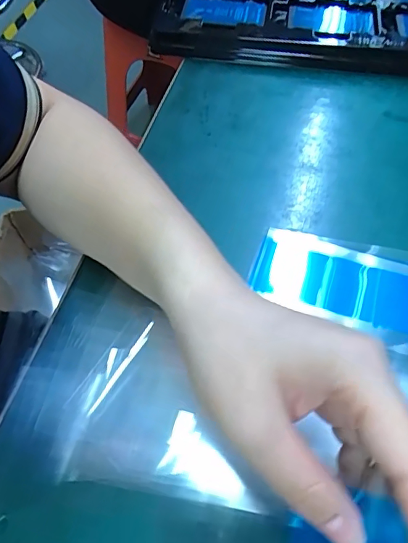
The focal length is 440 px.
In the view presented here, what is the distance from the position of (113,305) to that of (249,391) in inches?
5.90

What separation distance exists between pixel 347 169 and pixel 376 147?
0.125ft

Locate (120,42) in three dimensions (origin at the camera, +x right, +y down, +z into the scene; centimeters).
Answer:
(-18.5, -51.3, 95.6)

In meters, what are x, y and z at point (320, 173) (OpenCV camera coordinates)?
(0.093, -0.079, 0.344)

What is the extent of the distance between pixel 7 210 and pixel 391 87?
652 millimetres

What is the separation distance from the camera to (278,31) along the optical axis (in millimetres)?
394

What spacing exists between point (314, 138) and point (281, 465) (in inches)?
10.86

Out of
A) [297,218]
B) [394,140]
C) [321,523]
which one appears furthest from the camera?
[394,140]

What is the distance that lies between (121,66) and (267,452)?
3.402 ft

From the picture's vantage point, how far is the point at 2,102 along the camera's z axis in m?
0.27

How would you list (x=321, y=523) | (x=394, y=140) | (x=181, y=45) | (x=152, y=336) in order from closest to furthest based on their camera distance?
(x=321, y=523)
(x=152, y=336)
(x=394, y=140)
(x=181, y=45)

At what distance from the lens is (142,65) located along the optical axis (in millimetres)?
1261

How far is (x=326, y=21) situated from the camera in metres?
0.42

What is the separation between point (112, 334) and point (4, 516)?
10.7 centimetres

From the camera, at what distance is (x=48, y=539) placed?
0.24 meters

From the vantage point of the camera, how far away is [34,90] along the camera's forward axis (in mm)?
294

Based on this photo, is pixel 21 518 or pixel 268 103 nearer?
pixel 21 518

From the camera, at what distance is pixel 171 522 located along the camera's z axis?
0.779 feet

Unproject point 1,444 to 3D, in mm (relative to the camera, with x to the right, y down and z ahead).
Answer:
(-113, 96, 260)

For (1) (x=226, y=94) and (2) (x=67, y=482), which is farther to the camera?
(1) (x=226, y=94)

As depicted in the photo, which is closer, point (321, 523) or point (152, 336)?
point (321, 523)

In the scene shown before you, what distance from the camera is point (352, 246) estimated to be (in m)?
0.31

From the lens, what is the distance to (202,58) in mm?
415
